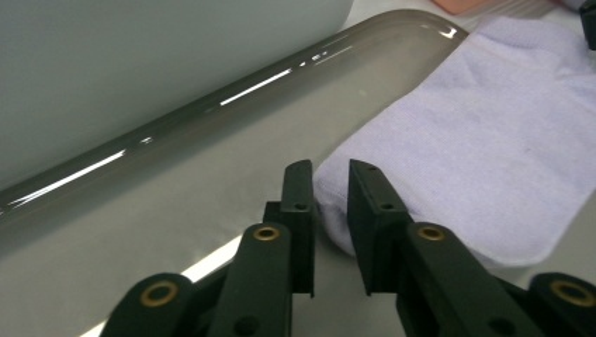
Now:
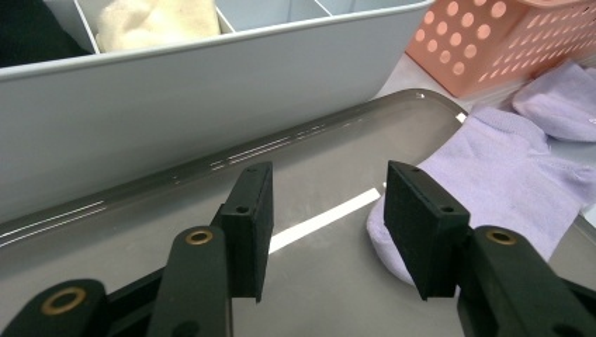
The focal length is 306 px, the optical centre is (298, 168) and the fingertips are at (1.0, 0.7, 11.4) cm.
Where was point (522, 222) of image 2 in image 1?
[537, 170]
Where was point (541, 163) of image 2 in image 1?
[576, 86]
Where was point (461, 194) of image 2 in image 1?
[453, 137]
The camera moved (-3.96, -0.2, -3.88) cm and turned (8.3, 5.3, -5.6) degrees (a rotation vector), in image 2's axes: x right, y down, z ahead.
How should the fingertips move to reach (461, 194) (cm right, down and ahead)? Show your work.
Same point in image 1: (453, 137)
Lens distortion: small
With the camera's turn undone = (453, 137) rotated by (-8.3, -5.3, 5.6) degrees = (419, 195)
Shift in x = 419 − 461 = -42 px
Pixels from centre = 419 − 298 = 121 px
Depth = (focal length × move right − pixels from centre × move ahead) / shift = (306 × (-3.96) − 121 × (-3.88)) / (-42) = (-1211.76 − (-469.48)) / (-42) = -742.28 / (-42) = 17.7 cm
Right of the camera = (x − centre x) × depth / focal length = (461 − 298) × 17.7 / 306 = 9.4 cm
Down from the camera = (y − centre y) × depth / focal length = (194 − 168) × 17.7 / 306 = 1.5 cm
From the fingertips = (right, down, depth) − fingertips = (9.4, 1.5, 17.7) − (1.0, 0.7, 11.4) = (8.4, 0.8, 6.3) cm
Between the fingers? no
